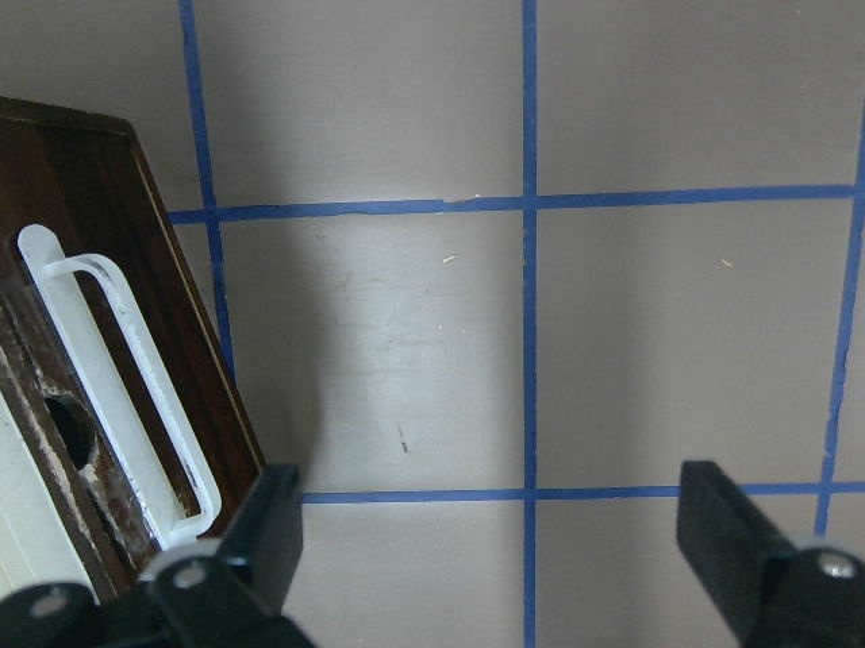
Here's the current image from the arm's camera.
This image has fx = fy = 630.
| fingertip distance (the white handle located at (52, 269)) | 26.7 cm. |
